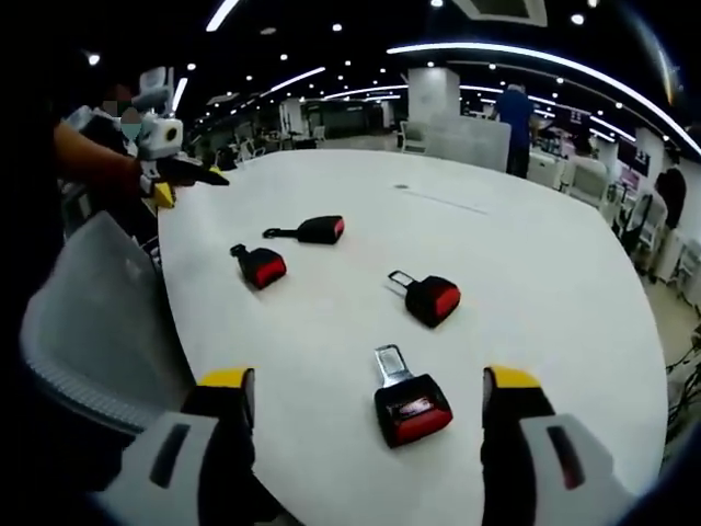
In this picture, how far from the camera is the point at x=456, y=98? Tell me briefly.
The point at x=456, y=98 is at a depth of 3.995 m.
Depth reading at the point at x=481, y=282? Tell me briefly.
The point at x=481, y=282 appears at a camera distance of 0.280 m.
Work out how far the point at x=215, y=175 is from the point at x=290, y=144. Tell me briefly.
Taking depth into account, the point at x=215, y=175 and the point at x=290, y=144 are 5.957 m apart.
distance from camera to the point at x=261, y=115? Tell me briefly.
The point at x=261, y=115 has a depth from the camera of 4.849 m.
Along the viewing direction, how far away is the point at x=449, y=253? Tell me briefly.
The depth of the point at x=449, y=253 is 0.338 m.
